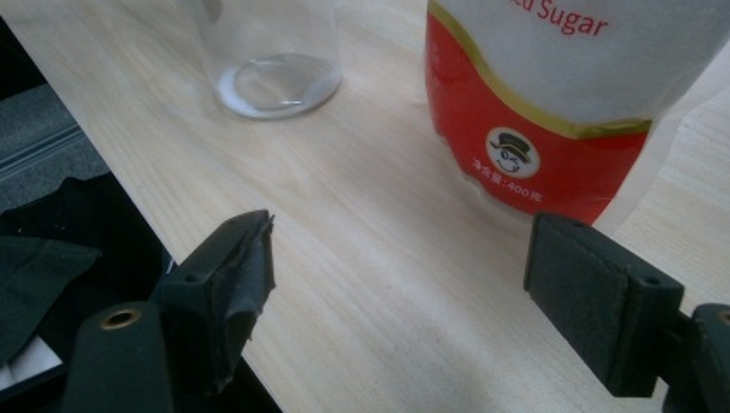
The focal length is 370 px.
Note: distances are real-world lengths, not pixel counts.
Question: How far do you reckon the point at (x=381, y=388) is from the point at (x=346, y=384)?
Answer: Somewhere around 1.2 cm.

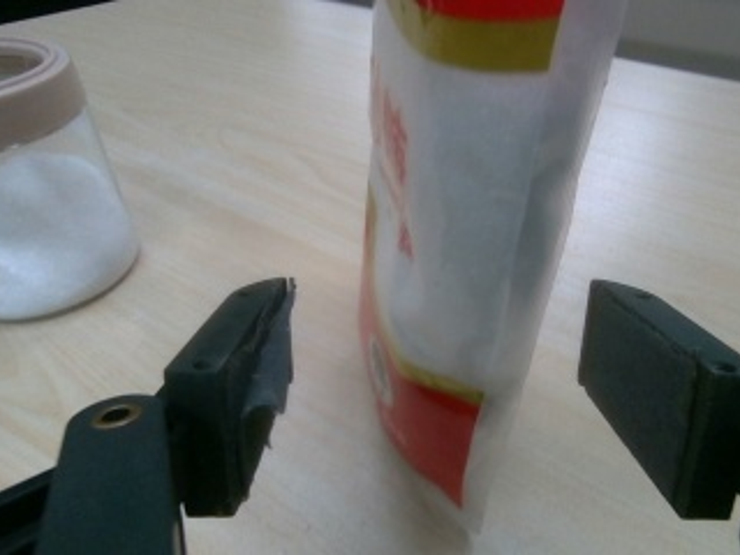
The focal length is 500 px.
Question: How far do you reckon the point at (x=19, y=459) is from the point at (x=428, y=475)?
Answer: Somewhere around 14.3 cm.

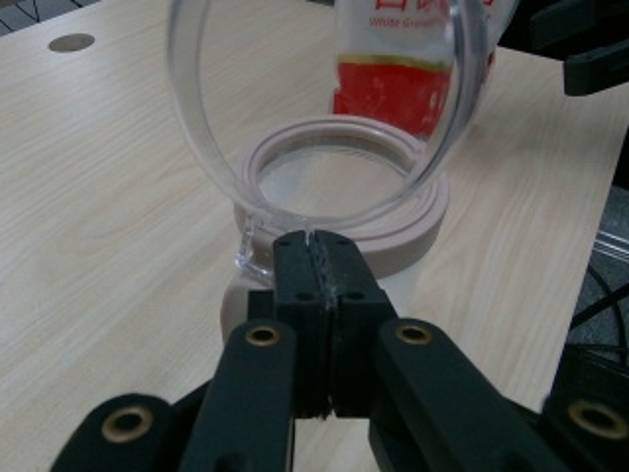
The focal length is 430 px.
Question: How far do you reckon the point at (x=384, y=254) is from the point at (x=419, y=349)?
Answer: Somewhere around 6.9 cm.

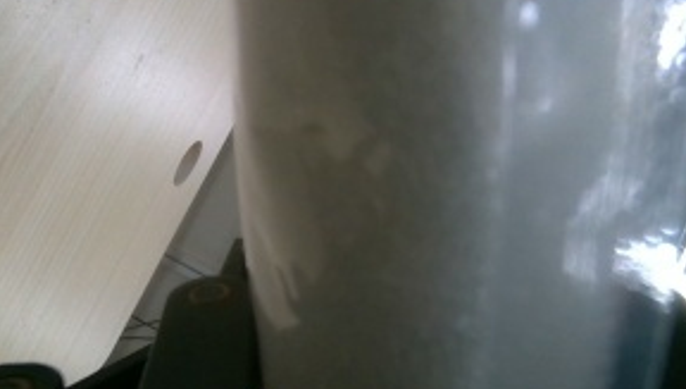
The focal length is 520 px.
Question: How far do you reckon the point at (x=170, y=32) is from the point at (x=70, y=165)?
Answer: Somewhere around 10.8 cm.

